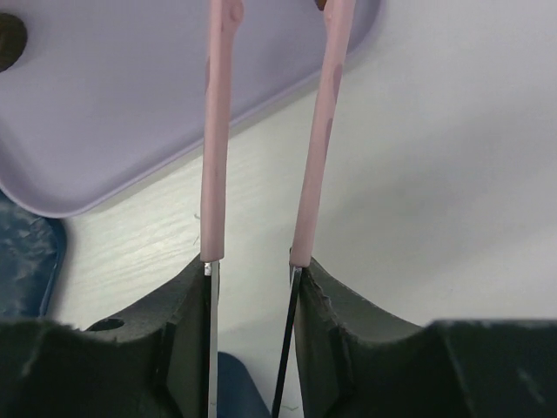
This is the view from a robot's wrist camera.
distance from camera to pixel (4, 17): 7 inches
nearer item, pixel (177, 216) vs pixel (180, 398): pixel (180, 398)
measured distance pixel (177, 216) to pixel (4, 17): 5 inches
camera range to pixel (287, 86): 8 inches
